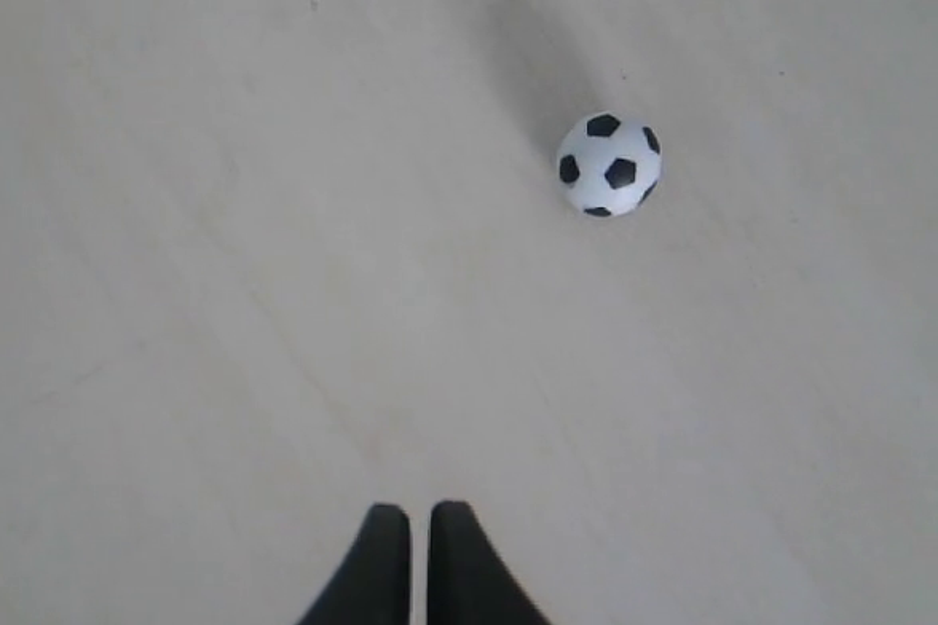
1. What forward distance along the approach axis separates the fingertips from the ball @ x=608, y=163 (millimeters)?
about 162 mm
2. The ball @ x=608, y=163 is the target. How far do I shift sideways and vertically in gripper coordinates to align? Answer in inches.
2.5 in to the right / 1.5 in up
